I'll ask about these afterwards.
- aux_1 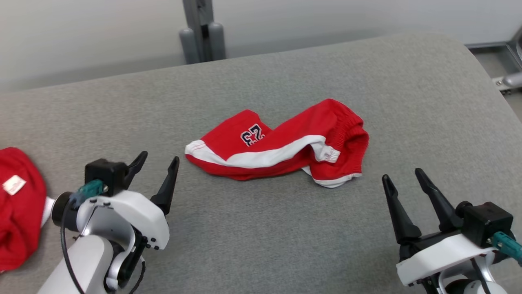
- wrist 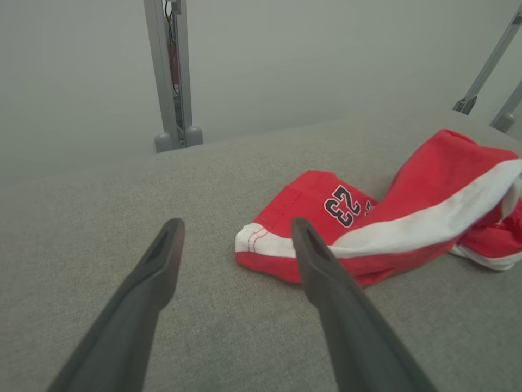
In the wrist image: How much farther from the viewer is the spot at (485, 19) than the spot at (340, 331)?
about 71.7 centimeters
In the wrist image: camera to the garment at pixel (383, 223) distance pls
about 20.2 centimeters
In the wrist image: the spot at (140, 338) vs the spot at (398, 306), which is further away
the spot at (398, 306)
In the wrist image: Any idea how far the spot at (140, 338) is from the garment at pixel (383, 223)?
about 18.4 centimeters
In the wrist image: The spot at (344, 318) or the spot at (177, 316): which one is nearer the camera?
the spot at (344, 318)
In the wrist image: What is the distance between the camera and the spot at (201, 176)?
about 31.1 centimeters
